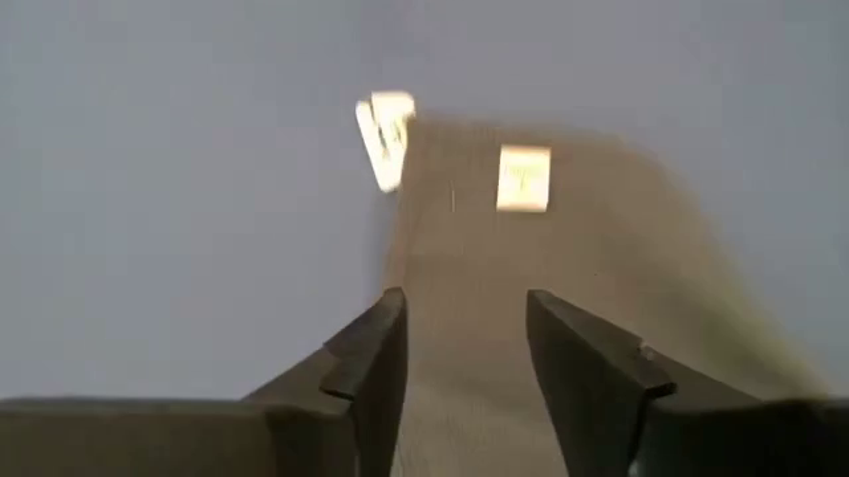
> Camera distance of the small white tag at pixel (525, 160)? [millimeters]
212 mm.
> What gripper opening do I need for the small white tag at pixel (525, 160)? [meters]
0.024 m.
